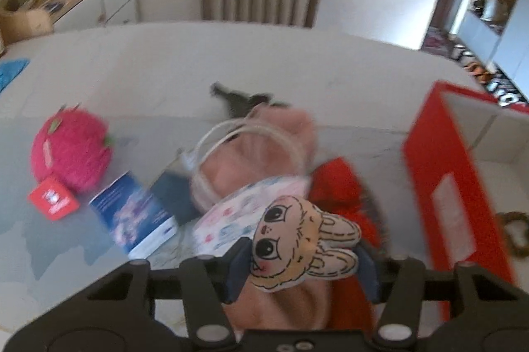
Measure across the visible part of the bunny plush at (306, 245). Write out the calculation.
True size ≈ 3.9 cm
Opposite edges: (303, 282), (310, 202)
Size in pixels = √((310 − 303)² + (282 − 202)²) = 80 px
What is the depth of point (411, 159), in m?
0.37
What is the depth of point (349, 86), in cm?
47.5
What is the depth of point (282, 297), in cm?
21.4
